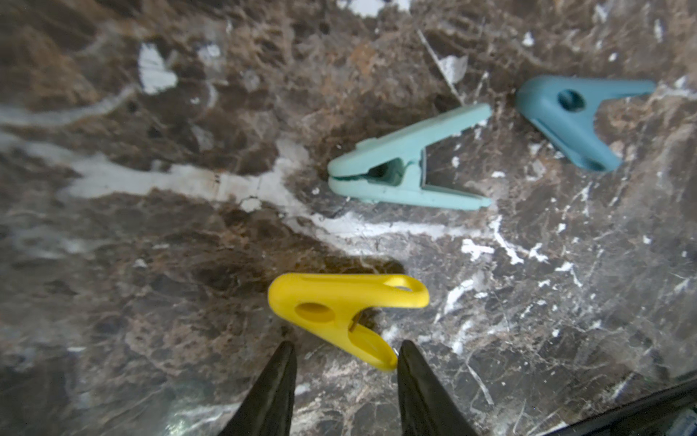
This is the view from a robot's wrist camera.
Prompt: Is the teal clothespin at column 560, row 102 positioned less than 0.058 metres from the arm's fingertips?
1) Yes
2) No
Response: 2)

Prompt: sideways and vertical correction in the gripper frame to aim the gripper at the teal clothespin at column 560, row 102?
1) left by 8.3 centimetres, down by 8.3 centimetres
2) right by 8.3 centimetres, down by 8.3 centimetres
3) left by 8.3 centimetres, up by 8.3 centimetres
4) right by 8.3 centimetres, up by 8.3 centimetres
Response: 4)

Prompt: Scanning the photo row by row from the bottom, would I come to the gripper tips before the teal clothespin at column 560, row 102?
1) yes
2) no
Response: 1)

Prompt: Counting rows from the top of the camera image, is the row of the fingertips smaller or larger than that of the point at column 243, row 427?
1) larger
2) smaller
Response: 2)

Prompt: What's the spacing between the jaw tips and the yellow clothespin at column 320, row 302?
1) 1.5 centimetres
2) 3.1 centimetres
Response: 2)

